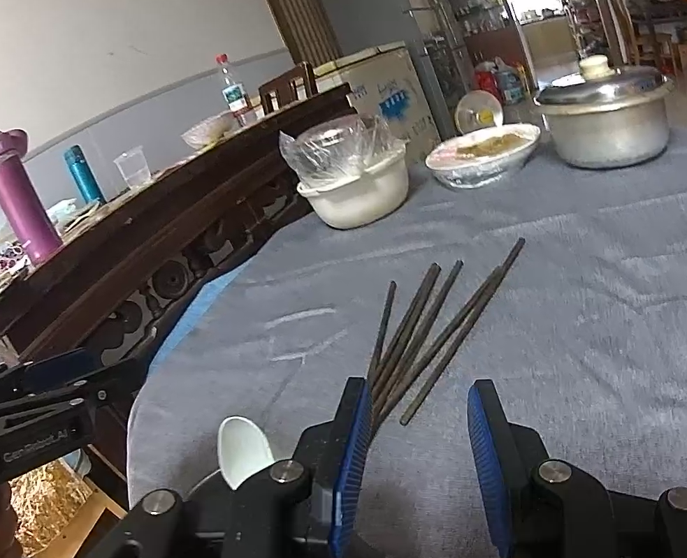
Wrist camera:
> Judge whether pixel 112,384 lies more than 4 inches away from the camera.
[A] No
[B] Yes
[B]
> distance from camera to pixel 351,366?
[A] 30 inches
[B] 60 inches
[C] 7 inches
[D] 15 inches
[D]
> Work out whether pixel 287,436 or pixel 106,266 is the more distant one.
[A] pixel 287,436
[B] pixel 106,266
[B]
> Find the distance between pixel 429,87 and the camera.
[A] 108 inches
[B] 198 inches
[C] 58 inches
[D] 32 inches
[A]
> Which has the larger depth value, pixel 635,38 or pixel 490,422?
[A] pixel 490,422
[B] pixel 635,38
[B]
> How far does pixel 287,436 sit from pixel 429,87?
[A] 188 inches
[B] 113 inches
[B]
